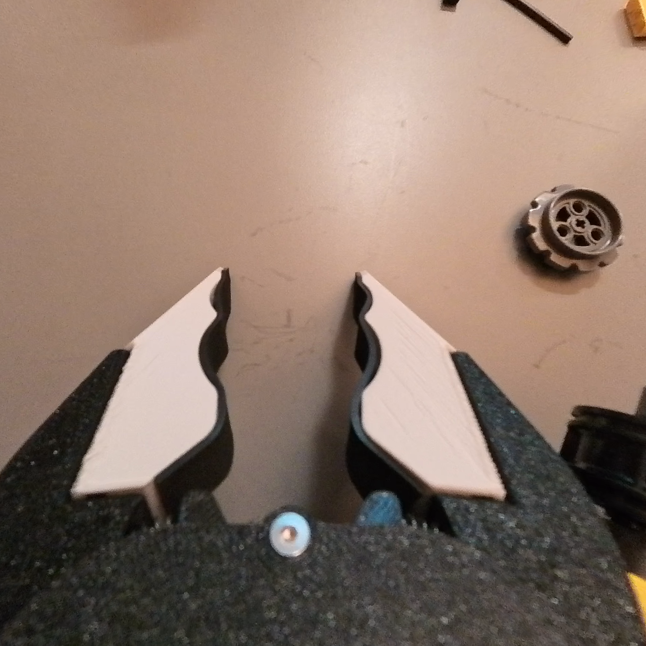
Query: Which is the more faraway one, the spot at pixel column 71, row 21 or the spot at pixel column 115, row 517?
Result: the spot at pixel column 71, row 21
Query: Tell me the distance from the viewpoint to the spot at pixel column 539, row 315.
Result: 0.161 m
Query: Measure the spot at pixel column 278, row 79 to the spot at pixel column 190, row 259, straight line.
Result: 0.105 m
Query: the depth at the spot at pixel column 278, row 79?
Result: 0.174 m
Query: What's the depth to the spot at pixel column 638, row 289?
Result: 0.166 m
